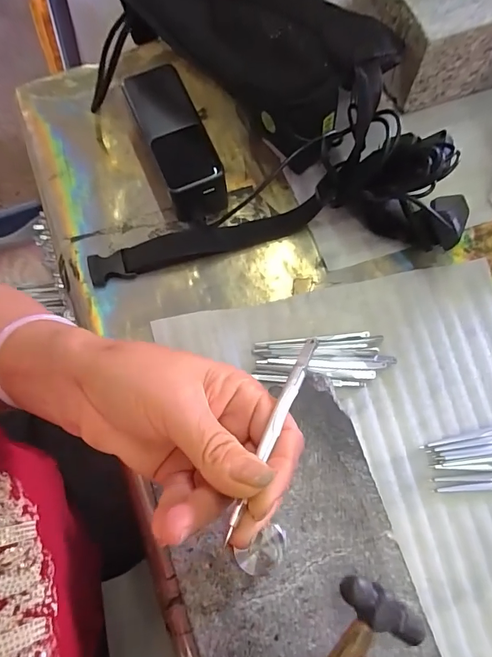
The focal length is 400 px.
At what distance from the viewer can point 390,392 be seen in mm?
344

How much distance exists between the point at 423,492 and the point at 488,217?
0.275 m

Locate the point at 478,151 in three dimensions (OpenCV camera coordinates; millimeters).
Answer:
(242, -175, 426)

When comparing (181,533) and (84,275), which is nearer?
(181,533)

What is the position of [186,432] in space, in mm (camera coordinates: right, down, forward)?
(-24, 47, 171)

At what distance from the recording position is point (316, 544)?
25.9 centimetres

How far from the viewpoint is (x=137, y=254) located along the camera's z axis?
39.1cm

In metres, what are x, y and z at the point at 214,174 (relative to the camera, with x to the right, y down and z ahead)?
(-0.024, -0.128, 0.374)

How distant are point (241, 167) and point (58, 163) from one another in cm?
18.2

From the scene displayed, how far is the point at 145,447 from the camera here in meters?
0.204

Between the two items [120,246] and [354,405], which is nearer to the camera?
[354,405]

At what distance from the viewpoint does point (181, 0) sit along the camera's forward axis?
16.09 inches

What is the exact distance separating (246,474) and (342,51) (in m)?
0.342

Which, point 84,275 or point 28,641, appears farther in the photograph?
point 84,275

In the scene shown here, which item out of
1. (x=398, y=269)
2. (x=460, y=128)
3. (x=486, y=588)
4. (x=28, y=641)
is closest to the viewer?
(x=28, y=641)

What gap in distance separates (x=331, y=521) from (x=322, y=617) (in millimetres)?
61

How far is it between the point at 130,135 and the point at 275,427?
1.210 ft

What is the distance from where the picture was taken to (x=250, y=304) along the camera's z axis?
383 millimetres

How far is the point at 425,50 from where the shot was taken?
37.8 cm

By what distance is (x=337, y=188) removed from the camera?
1.214ft

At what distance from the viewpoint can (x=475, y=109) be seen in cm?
44.0

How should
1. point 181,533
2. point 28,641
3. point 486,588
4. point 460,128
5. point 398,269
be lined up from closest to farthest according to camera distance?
point 181,533 → point 28,641 → point 486,588 → point 398,269 → point 460,128

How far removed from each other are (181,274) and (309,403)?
0.183 meters
